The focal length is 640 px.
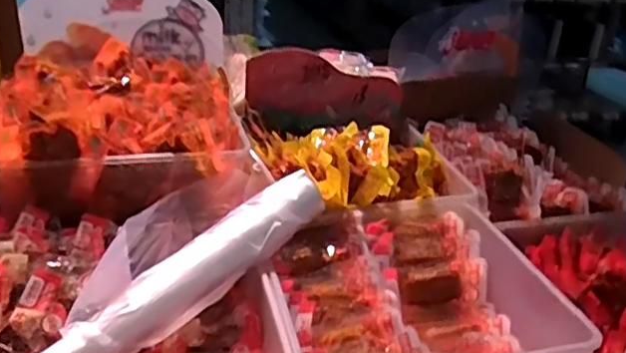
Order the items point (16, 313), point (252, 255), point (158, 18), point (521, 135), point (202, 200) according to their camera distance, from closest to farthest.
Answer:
point (16, 313)
point (252, 255)
point (202, 200)
point (158, 18)
point (521, 135)

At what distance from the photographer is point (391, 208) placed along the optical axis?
2.744ft

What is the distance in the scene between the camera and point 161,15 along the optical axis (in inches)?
38.53

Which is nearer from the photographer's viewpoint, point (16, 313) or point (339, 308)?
point (16, 313)

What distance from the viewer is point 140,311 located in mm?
608

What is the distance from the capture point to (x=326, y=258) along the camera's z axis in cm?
78.0

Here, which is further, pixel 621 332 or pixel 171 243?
pixel 621 332

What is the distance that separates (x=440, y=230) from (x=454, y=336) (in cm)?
14.3

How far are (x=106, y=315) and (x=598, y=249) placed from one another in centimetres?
70.3

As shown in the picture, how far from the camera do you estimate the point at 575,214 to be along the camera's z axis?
99.2 cm

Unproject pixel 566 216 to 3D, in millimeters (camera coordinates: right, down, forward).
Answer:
(381, 61, 968)

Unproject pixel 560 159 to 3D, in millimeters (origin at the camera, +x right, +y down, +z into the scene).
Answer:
(452, -32, 1175)

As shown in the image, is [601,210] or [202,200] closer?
[202,200]

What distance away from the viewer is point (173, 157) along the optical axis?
74.2 cm

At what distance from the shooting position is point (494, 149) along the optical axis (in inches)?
40.86

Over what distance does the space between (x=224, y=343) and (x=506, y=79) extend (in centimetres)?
77.2

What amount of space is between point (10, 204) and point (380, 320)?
430 mm

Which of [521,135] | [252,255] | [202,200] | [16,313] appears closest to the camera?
[16,313]

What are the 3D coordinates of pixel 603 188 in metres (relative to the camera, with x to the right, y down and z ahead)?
(0.456, 0.020, 1.012)

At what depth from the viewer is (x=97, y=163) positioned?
2.385 feet

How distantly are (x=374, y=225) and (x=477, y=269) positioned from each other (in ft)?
0.450

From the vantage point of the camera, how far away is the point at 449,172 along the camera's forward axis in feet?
3.126

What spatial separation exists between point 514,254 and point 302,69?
457mm
